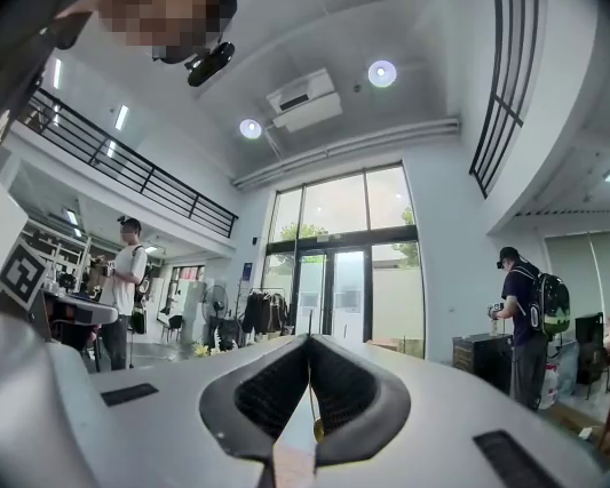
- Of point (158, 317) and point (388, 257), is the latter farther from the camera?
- no
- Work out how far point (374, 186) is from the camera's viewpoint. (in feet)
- It's 11.7 feet away.
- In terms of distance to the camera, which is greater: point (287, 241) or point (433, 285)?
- Point (287, 241) is deeper.
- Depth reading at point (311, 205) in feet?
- 13.8 feet or so.
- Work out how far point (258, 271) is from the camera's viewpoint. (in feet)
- Its depth is about 13.1 feet.
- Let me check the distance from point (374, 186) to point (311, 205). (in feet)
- roughly 5.0 feet
